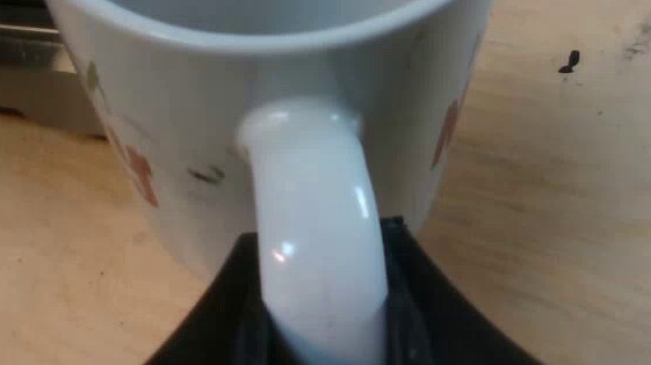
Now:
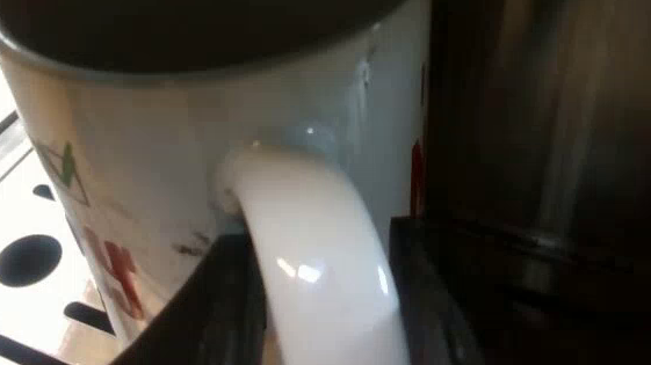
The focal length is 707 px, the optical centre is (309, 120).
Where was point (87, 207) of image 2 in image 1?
moved
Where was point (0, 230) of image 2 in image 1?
out of view
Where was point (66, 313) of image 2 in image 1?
out of view
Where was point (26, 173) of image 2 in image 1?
out of view
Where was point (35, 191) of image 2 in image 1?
out of view
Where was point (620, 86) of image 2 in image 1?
out of view
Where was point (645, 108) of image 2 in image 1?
out of view
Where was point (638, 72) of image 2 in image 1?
out of view
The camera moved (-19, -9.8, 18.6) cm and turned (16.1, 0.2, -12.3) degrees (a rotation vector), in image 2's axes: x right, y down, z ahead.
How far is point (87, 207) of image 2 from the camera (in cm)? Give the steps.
Match in image 1: it moved, so can't triangulate
Depth by eye: about 12.9 cm
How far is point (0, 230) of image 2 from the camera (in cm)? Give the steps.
Match in image 1: out of view, so can't triangulate
Depth by eye: about 22.0 cm
